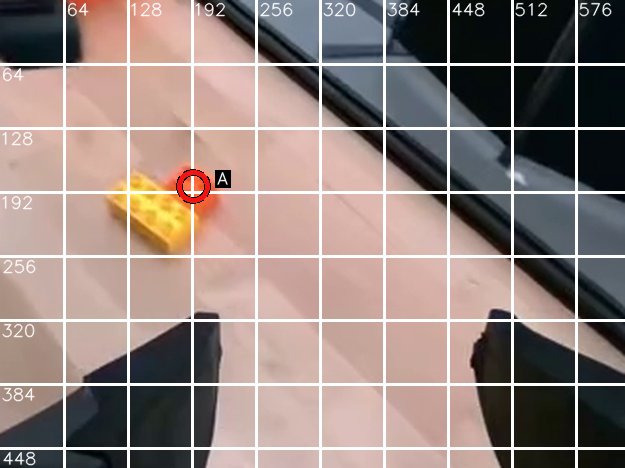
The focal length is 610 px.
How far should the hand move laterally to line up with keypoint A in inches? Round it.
4 inches left
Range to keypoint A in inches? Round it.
18 inches
